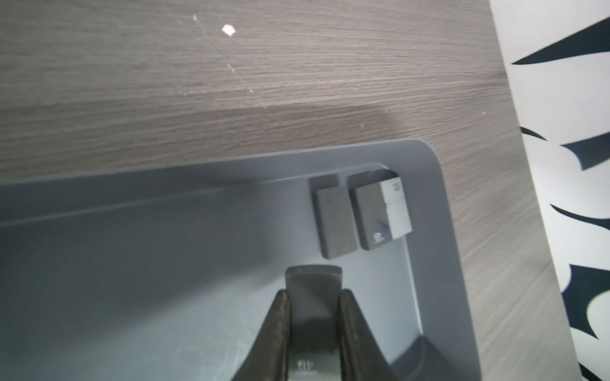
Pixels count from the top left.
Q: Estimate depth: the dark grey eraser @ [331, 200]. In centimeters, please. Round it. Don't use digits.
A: fifteen centimetres
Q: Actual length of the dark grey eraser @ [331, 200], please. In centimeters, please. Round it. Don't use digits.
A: five centimetres
